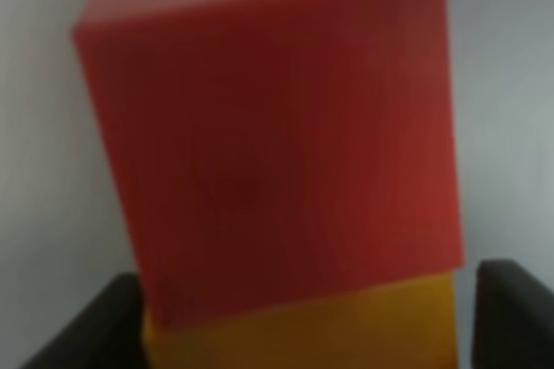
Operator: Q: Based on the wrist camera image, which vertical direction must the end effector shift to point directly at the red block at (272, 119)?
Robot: up
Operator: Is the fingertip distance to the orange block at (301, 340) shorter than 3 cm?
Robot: yes
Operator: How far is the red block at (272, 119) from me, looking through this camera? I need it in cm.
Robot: 9 cm
